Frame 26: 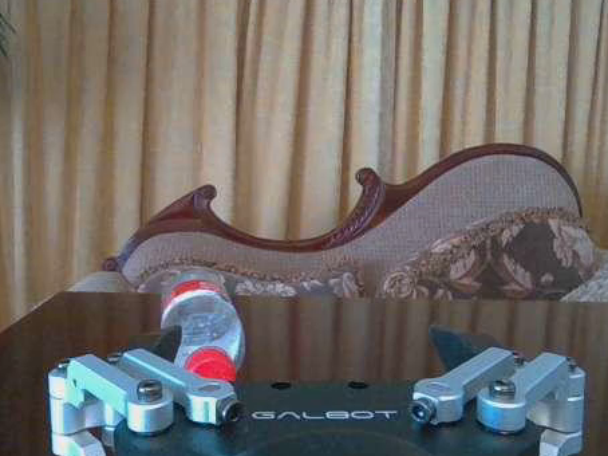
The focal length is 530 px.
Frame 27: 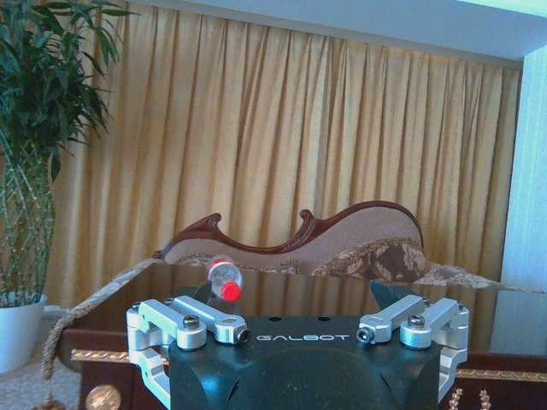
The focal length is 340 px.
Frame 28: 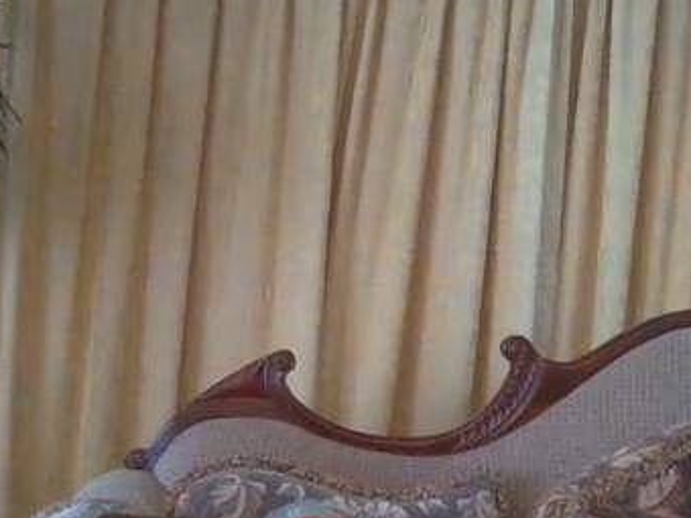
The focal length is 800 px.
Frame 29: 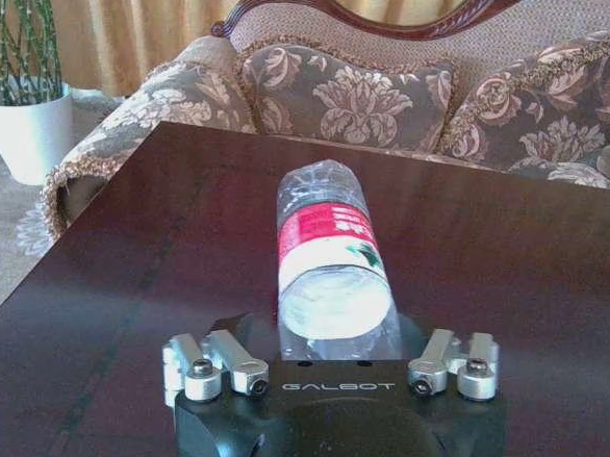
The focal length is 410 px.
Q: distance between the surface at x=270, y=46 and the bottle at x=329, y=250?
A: approximately 1.19 m
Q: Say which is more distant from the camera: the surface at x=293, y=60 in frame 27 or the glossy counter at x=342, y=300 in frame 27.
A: the surface at x=293, y=60 in frame 27
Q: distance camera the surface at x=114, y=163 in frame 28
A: approximately 2.40 m
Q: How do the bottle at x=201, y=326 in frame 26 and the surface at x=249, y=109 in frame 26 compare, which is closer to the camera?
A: the bottle at x=201, y=326 in frame 26
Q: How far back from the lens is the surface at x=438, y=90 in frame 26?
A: approximately 2.39 m
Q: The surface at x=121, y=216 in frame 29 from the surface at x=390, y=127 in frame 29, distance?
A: approximately 1.13 m
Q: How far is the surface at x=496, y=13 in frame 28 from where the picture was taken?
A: approximately 2.47 m
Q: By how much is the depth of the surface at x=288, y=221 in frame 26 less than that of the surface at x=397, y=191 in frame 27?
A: 0.40 m
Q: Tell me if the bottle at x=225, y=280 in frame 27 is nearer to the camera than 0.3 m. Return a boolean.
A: false
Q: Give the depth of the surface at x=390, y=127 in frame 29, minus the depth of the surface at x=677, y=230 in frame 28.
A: -1.18 m
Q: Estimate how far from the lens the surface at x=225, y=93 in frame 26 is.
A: approximately 2.24 m
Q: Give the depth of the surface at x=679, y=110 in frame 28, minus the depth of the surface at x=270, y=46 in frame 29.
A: 1.26 m
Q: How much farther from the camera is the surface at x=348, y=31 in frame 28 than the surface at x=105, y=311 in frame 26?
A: 1.89 m
